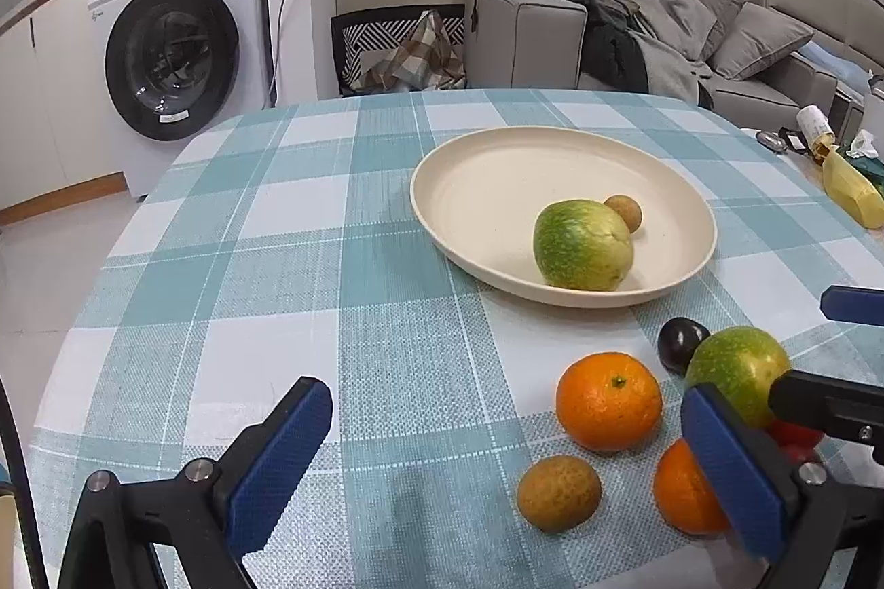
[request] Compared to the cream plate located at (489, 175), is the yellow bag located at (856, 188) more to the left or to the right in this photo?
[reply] right
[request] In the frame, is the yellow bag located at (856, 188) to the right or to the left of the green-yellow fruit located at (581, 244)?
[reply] right
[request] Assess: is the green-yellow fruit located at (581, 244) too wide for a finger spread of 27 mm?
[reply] yes
